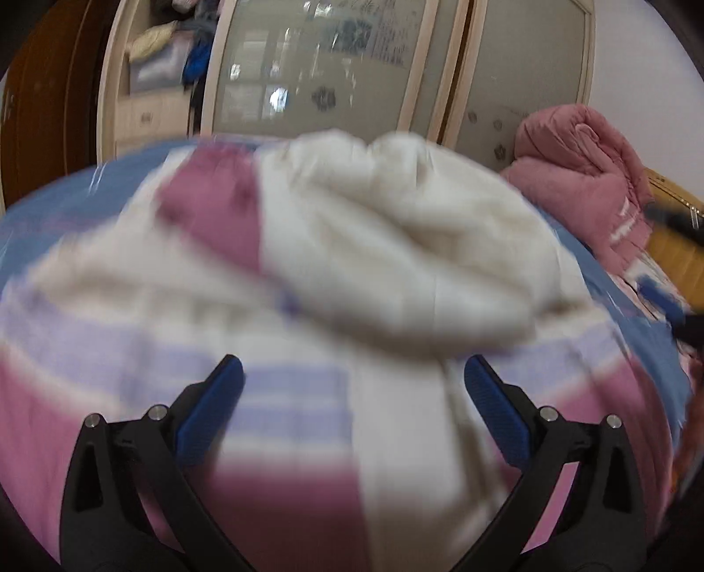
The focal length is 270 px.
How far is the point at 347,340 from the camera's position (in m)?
0.148

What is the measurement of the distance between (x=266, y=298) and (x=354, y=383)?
7.1cm

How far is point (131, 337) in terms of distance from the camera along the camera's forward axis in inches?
4.01

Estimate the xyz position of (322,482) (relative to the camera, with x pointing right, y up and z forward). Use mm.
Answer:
(-11, -75, 79)

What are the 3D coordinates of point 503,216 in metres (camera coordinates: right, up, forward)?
(0.105, 0.044, 0.164)

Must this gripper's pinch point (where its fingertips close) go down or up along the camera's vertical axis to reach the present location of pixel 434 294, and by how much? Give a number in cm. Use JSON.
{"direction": "up", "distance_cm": 2.8}

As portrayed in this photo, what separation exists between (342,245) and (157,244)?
0.118 m

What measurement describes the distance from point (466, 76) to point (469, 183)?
42.13 inches

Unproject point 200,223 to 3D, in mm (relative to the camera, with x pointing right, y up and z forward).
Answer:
(-88, 33, 138)

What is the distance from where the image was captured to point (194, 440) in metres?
0.062

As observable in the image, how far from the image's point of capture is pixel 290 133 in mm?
919

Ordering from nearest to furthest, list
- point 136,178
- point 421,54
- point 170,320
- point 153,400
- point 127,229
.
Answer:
point 153,400
point 170,320
point 127,229
point 136,178
point 421,54

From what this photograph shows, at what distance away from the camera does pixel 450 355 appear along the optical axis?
15.8 centimetres

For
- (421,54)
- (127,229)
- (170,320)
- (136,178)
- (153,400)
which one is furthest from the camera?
(421,54)

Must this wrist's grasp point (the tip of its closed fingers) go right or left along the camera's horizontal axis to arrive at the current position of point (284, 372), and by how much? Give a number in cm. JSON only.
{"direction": "left", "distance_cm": 3.1}

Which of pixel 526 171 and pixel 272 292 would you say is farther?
pixel 526 171

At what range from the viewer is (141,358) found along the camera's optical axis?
0.313ft

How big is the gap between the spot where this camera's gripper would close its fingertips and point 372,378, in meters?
0.019

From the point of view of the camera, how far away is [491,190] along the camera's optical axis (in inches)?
8.06

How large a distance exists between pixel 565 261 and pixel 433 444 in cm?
21.9

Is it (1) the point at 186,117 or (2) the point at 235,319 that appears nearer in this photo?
(2) the point at 235,319

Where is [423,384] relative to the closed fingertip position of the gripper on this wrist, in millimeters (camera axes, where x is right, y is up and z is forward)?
(39, -22, 6)

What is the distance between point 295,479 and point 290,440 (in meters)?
0.017

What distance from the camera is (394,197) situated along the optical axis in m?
0.150

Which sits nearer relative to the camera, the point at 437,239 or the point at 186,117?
the point at 437,239

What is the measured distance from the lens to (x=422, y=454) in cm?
10.0

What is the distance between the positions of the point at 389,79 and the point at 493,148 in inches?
23.12
